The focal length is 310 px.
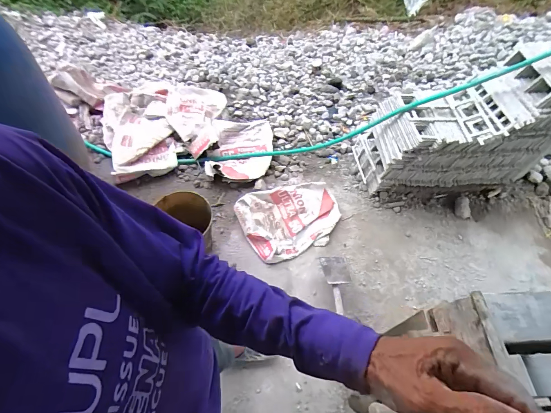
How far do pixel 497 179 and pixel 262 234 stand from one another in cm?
138.6

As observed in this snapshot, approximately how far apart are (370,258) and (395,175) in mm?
487

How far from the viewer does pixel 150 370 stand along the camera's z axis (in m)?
0.306

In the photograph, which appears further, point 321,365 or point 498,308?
point 498,308

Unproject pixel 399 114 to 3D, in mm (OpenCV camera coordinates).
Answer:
(650, -485, 1610)

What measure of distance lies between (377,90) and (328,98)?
49.8 cm

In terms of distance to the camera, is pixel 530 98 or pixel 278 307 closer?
pixel 278 307

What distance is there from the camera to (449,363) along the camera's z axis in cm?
24.2

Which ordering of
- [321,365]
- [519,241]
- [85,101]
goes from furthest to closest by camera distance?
[85,101] > [519,241] > [321,365]

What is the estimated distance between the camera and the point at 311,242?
1634mm

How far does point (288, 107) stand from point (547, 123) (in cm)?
150.5

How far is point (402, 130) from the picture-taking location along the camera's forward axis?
160.4 centimetres

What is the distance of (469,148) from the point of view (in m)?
1.528

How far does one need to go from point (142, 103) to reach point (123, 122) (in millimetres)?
193

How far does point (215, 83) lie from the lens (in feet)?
8.646

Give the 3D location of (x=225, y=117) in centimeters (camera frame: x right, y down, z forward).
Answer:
(-34.1, -61.1, 210.2)

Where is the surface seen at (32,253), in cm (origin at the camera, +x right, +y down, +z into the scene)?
(-15.2, 2.9, 19.2)

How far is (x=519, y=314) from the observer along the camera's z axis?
24.87 inches

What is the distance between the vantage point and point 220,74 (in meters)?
2.709

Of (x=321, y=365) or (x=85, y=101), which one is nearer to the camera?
(x=321, y=365)

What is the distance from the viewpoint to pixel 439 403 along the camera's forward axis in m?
0.217

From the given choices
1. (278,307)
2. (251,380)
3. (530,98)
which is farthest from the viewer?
(530,98)

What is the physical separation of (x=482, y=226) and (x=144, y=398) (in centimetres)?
190.6
